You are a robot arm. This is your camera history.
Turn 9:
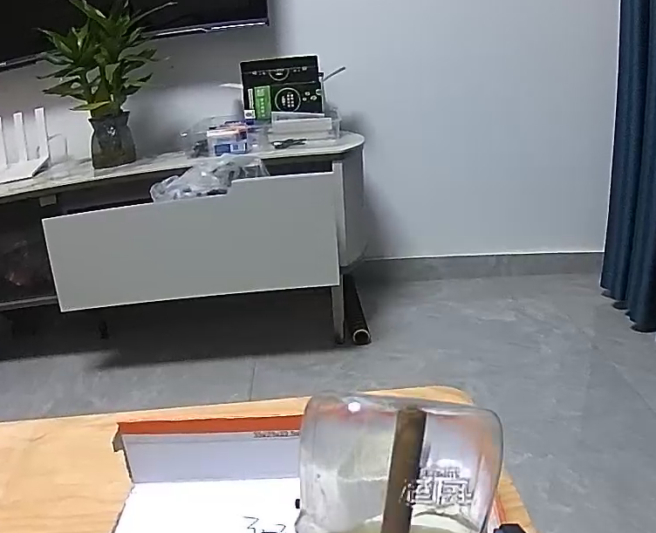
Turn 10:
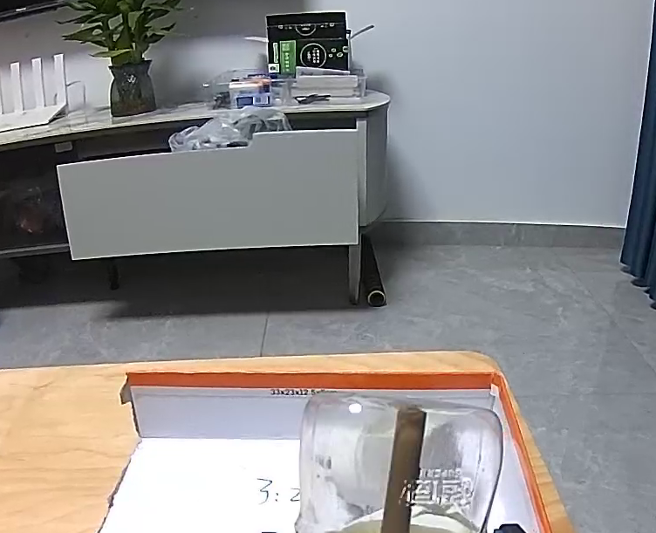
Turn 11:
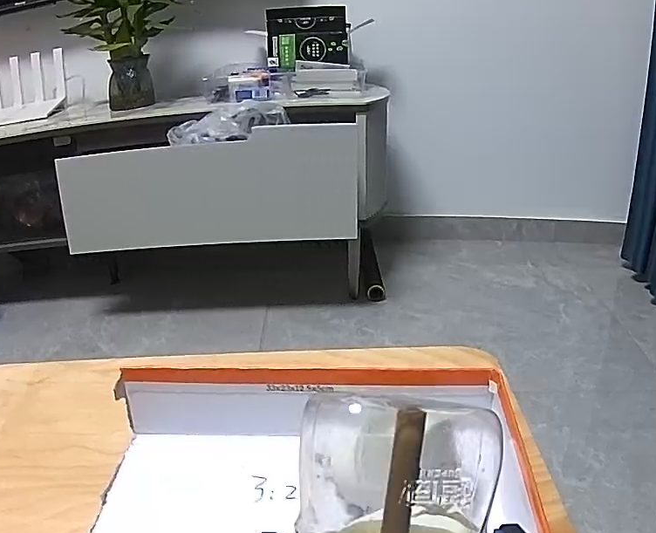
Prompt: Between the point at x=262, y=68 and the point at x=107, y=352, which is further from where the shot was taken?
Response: point at x=262, y=68

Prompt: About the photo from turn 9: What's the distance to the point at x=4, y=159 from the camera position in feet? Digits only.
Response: 5.2

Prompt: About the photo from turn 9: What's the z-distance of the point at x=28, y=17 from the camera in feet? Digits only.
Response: 4.8

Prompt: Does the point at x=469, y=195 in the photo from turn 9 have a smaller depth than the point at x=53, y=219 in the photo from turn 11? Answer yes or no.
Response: no

